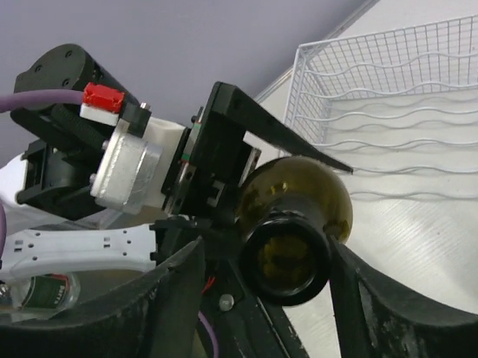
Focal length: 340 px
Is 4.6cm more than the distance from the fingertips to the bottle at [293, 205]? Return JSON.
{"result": true}
